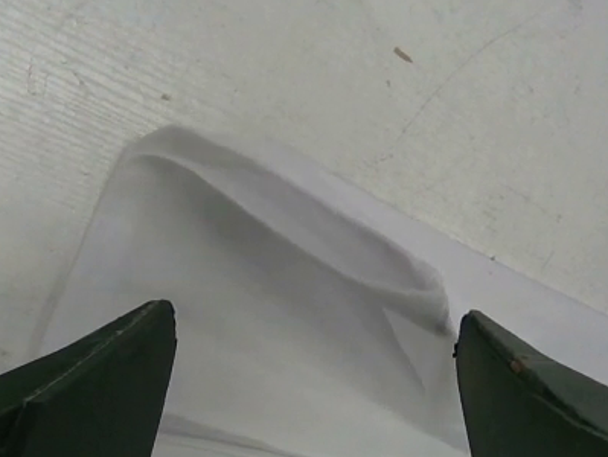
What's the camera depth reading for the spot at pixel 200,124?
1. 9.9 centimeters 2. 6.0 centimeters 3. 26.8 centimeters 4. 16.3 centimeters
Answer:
3.
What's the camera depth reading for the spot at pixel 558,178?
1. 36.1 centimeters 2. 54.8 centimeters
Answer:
1.
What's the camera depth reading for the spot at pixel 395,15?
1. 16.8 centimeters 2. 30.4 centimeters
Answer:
2.
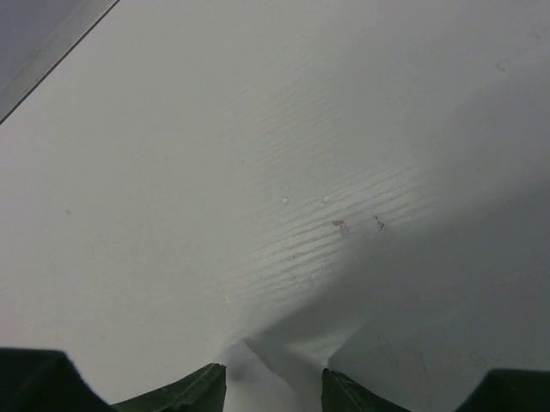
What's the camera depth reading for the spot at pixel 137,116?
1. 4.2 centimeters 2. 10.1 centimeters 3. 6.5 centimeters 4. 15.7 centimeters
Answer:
4.
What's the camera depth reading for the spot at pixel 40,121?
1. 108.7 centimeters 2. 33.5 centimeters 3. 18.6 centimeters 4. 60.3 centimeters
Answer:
3.
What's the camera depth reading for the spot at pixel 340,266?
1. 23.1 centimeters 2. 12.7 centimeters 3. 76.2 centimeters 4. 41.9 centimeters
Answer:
2.
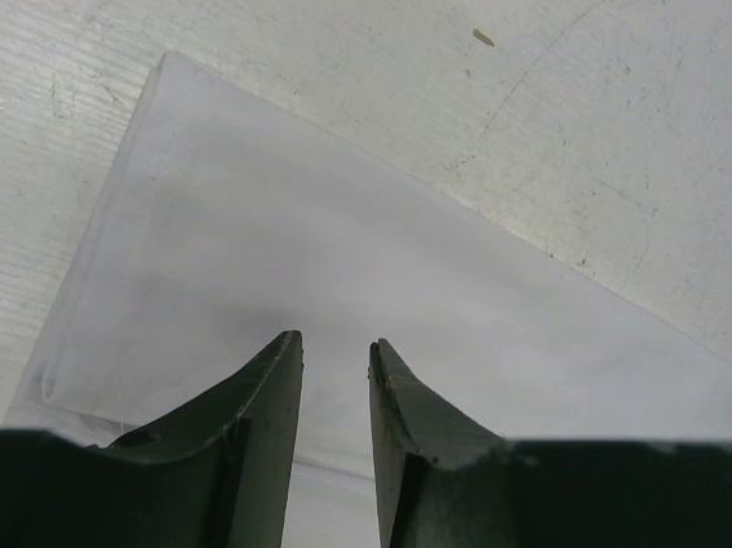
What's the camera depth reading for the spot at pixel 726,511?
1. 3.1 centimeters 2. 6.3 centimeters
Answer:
1.
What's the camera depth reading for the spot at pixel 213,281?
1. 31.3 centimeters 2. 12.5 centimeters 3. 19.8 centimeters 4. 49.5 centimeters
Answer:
3.
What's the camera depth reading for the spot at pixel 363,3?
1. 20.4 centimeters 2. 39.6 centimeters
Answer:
1.
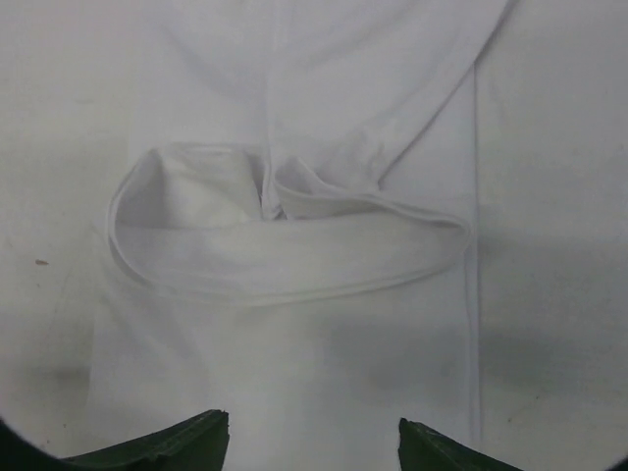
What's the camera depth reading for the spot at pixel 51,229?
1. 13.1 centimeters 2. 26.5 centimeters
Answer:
2.
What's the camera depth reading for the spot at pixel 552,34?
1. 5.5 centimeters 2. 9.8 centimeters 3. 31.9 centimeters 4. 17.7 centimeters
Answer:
4.
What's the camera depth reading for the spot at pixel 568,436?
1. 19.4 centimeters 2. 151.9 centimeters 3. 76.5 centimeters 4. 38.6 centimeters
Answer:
1.
